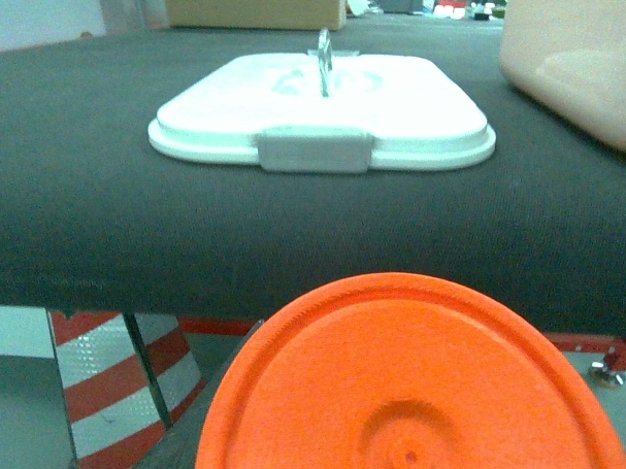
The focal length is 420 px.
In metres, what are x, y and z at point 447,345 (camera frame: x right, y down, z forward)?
(0.021, 0.017, 0.063)

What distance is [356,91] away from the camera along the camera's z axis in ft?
1.151

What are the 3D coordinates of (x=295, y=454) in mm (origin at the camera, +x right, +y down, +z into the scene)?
(-3, 32, 60)

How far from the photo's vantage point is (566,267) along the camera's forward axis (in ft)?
0.667

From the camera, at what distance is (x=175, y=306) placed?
24.1 cm

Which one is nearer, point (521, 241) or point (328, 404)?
point (328, 404)

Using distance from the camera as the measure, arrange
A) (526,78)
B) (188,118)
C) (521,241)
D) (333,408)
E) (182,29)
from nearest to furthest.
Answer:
(333,408)
(521,241)
(188,118)
(526,78)
(182,29)

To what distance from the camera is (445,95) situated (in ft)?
1.072

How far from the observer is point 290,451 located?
6.0 cm

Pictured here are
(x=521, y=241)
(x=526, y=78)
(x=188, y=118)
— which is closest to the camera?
(x=521, y=241)

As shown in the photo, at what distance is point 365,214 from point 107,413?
63.2 centimetres

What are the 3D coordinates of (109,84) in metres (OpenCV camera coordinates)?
(-0.225, -0.167, 0.470)

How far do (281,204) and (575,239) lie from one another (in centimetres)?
15.3

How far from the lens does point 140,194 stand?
9.16 inches

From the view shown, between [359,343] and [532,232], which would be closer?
[359,343]

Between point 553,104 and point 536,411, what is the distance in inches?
12.90

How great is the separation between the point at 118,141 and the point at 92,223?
0.091 m

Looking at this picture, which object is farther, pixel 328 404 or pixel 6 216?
pixel 6 216

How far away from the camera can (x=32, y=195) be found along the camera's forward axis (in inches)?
9.24

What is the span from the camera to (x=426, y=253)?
206 millimetres

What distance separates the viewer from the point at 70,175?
0.251 m

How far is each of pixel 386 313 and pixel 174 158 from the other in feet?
0.768
